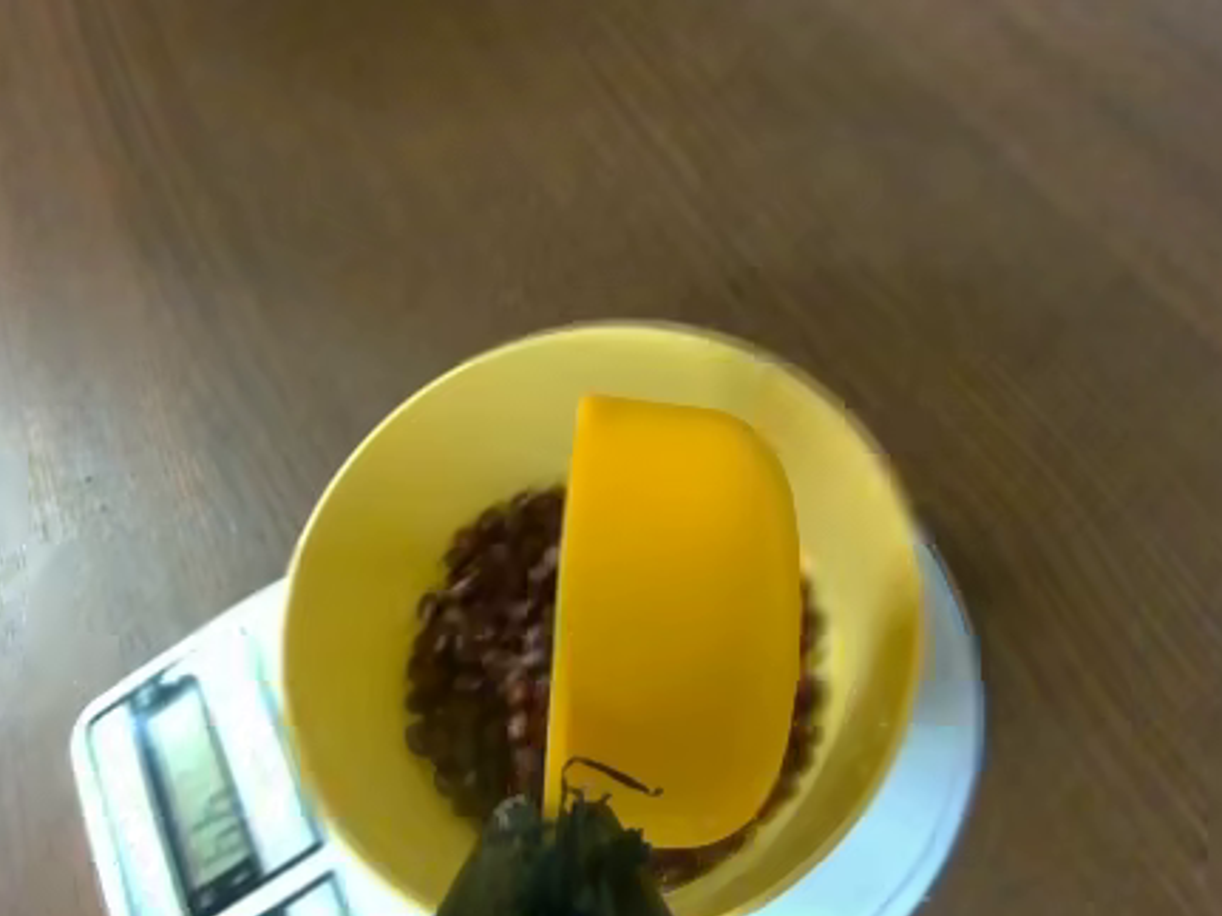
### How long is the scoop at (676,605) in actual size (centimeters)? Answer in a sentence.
Based on the photo, the length of the scoop at (676,605) is estimated at 6.1 centimeters.

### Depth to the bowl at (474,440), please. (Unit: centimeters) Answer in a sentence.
The depth of the bowl at (474,440) is 20.7 centimeters.

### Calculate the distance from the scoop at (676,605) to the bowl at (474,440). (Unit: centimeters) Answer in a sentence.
Between the scoop at (676,605) and the bowl at (474,440), the distance is 9.7 centimeters.

